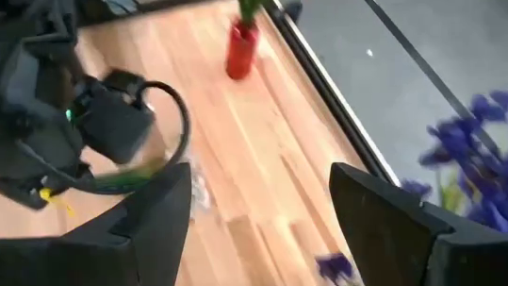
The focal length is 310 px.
- If a wiper moved rightward across the whole photo, which would it pass later, the yellow tag near [45, 192] or the red vase near [244, 34]?
= the red vase
- If someone said the yellow tag near [45, 192] is to the right of the red vase near [244, 34] in this photo, would they be right?
= no
- Cutting a taut straight cable from the camera to each object, which object, the red vase near [244, 34] or the yellow tag near [45, 192], gets the longer cable?
= the red vase
